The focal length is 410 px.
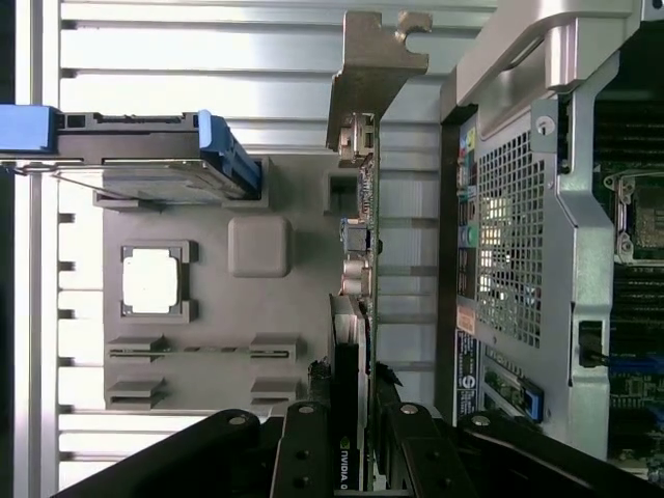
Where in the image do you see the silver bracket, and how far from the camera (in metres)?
(374,73), 0.109 metres

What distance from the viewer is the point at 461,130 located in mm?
318

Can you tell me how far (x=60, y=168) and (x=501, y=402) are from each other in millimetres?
288

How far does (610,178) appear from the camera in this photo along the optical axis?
0.320m

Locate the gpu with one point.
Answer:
(353, 272)

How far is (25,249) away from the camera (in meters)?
0.335

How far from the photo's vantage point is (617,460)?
1.048 ft

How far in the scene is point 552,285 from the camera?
188 mm

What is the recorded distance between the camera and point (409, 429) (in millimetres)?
96

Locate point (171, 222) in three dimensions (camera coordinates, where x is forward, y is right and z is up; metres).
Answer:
(0.329, -0.129, 0.025)

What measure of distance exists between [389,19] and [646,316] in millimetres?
316

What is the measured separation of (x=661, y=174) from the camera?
319 mm

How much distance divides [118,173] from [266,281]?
0.517ft

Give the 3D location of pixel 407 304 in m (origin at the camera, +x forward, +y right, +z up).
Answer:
(0.341, 0.063, -0.042)

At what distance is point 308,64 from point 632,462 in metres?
0.409

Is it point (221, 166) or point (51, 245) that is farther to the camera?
point (51, 245)

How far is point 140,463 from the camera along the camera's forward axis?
81mm

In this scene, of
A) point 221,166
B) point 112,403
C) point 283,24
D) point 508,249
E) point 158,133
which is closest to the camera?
point 158,133

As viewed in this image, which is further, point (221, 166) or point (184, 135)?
point (221, 166)
